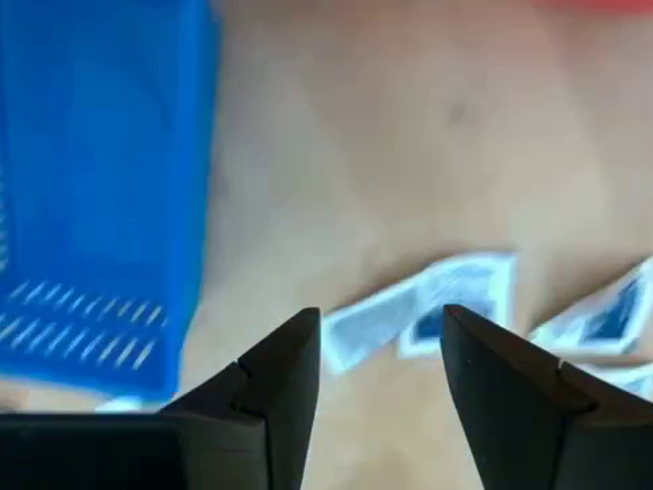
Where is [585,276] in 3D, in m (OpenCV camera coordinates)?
(0.114, 0.014, 0.190)

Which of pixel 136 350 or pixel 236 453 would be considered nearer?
pixel 236 453

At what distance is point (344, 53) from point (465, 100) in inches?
2.04

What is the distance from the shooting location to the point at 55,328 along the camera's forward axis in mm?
189

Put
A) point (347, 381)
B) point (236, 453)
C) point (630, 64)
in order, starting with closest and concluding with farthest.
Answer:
point (236, 453) → point (630, 64) → point (347, 381)

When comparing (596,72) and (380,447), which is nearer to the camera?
(596,72)

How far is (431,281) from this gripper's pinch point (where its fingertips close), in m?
0.093

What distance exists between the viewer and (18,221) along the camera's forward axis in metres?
0.201

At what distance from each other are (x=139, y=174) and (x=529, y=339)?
0.191 metres

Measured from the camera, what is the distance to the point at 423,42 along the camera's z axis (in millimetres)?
172

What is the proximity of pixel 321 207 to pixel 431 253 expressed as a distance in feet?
0.173

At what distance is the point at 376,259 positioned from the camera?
0.198 metres

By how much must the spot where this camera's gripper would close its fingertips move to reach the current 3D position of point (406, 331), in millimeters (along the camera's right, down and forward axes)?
(24, 20, 92)

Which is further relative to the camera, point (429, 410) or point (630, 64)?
point (429, 410)

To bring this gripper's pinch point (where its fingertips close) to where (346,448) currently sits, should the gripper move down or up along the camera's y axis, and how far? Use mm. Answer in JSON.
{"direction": "down", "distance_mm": 87}

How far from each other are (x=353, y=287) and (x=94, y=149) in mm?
129

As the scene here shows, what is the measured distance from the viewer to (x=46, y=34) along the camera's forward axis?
0.181m

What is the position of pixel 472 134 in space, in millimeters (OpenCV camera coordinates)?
(60, -45, 179)

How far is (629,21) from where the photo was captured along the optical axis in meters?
0.163

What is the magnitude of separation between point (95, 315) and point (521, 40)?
214 millimetres

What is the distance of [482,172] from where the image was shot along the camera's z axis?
183 mm

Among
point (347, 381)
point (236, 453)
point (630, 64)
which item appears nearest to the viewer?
point (236, 453)

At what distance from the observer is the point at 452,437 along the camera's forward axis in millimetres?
220

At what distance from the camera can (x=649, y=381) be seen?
20.0 cm

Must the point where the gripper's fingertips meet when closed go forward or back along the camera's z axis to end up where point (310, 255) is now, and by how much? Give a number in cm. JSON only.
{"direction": "forward", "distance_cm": 9.1}

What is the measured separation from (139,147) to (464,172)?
139 mm

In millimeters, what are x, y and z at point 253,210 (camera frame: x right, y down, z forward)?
(-32, -15, 197)
